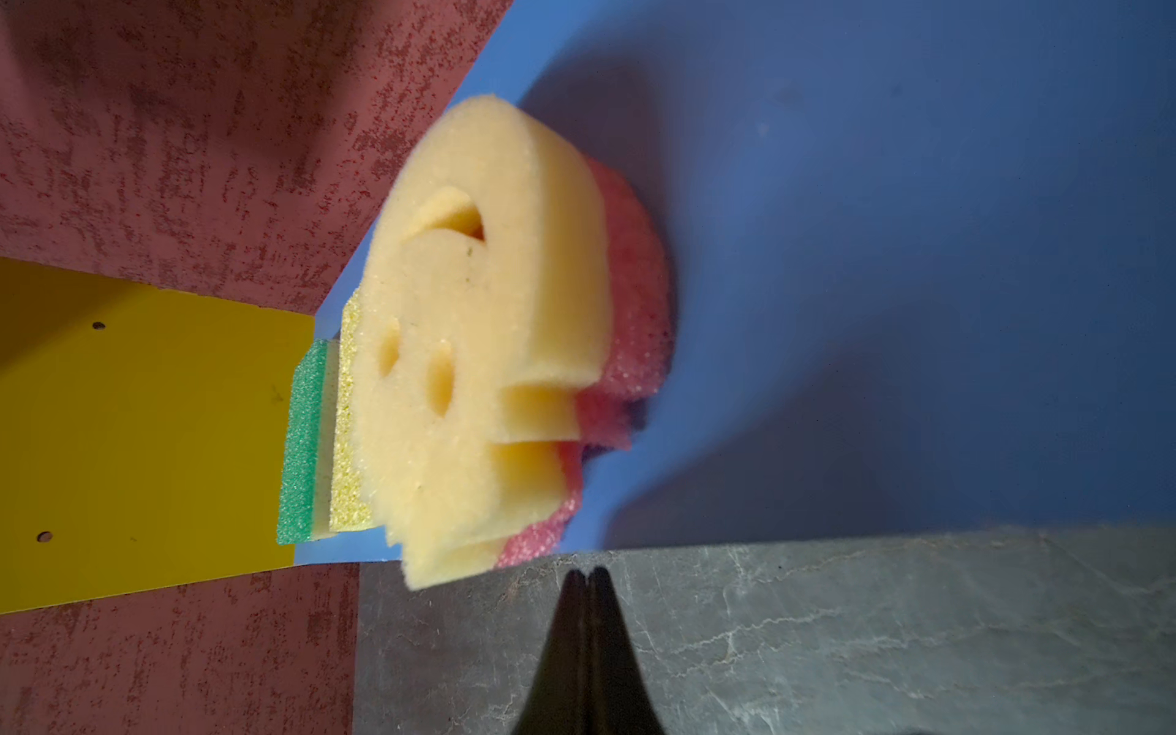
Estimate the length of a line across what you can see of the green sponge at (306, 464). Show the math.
Actual span ≈ 11.3 cm
Opposite edges: (304, 541), (310, 347)
Span in the image = √((310 - 304)² + (541 - 347)²) = 194 px
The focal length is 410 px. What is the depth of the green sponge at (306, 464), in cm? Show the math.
Distance from the camera = focal length × actual span / span in the image = 410 × 11.3 / 194 = 23.9 cm
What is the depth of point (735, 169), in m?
0.087
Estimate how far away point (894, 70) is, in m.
0.068
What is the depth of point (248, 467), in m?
0.319
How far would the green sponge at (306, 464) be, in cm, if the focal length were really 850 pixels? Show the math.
Distance from the camera = focal length × actual span / span in the image = 850 × 11.3 / 194 = 49.5 cm
